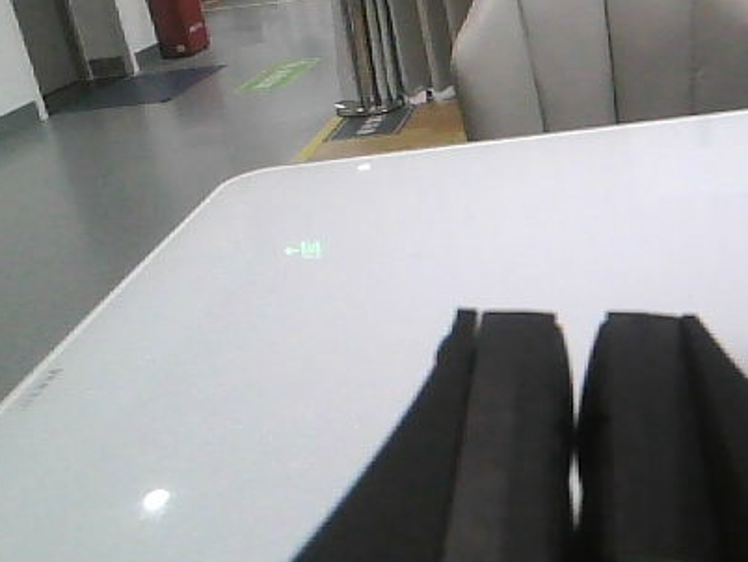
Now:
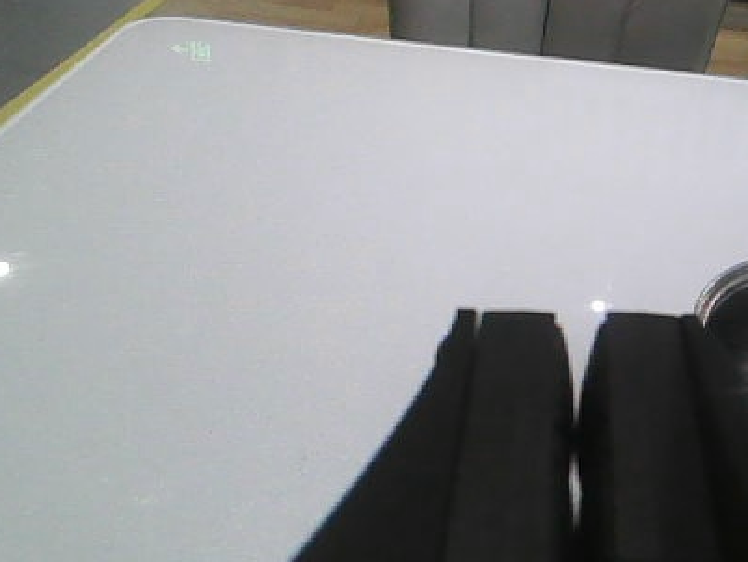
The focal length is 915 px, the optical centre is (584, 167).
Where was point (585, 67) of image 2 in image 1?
[659, 126]
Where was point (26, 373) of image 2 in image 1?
[165, 483]
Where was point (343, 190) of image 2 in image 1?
[443, 273]
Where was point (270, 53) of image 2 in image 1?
[357, 178]
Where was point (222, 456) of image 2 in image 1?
hidden
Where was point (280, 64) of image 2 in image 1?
[367, 185]
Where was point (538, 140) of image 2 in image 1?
[625, 193]
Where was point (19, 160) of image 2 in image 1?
[140, 309]
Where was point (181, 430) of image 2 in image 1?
[318, 505]
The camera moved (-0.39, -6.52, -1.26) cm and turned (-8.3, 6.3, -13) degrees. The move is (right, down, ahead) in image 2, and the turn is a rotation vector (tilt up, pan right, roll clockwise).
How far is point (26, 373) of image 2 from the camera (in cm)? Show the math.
Match in image 1: (165, 483)
Lens distortion: small
Corrected for the turn = (165, 483) rotated by (8.3, -6.3, 13) degrees = (4, 241)
Parallax in y = 241 - 373 = -132 px
Pixels from centre = 241 - 167 = 74 px
Depth = (focal length × move down - pixels from centre × move ahead) / parallax = (915 × (-6.52) - 74 × (-1.26)) / (-132) = (-5965.8 - (-93.24)) / (-132) = -5872.56 / (-132) = 44.5 cm
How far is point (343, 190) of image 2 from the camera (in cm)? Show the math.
Match in image 1: (443, 273)
Lens distortion: small
Corrected for the turn = (443, 273) rotated by (8.3, -6.3, 13) degrees = (333, 95)
Parallax in y = 95 - 190 = -95 px
Pixels from centre = 95 - 167 = -72 px
Depth = (focal length × move down - pixels from centre × move ahead) / parallax = (915 × (-6.52) - (-72) × (-1.26)) / (-95) = (-5965.8 - 90.72) / (-95) = -6056.52 / (-95) = 63.8 cm
